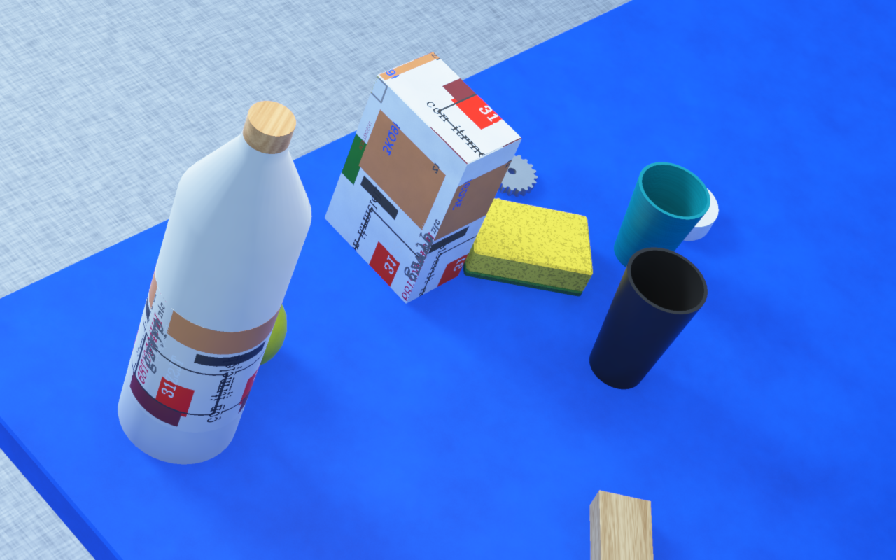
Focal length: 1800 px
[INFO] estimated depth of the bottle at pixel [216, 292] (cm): 115
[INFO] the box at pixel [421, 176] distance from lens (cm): 138
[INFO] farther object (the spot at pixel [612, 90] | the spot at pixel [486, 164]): spot at pixel [612, 90]
